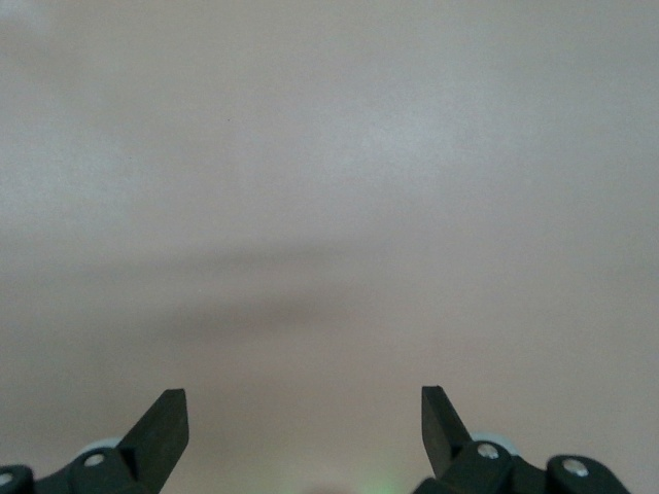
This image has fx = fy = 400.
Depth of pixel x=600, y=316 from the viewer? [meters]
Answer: roughly 0.639m
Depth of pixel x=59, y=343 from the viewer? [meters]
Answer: roughly 0.666m
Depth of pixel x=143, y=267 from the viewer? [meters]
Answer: roughly 0.644m
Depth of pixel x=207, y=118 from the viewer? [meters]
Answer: roughly 0.606m
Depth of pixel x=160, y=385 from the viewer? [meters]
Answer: roughly 0.675m
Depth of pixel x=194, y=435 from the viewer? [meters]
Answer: roughly 0.688m
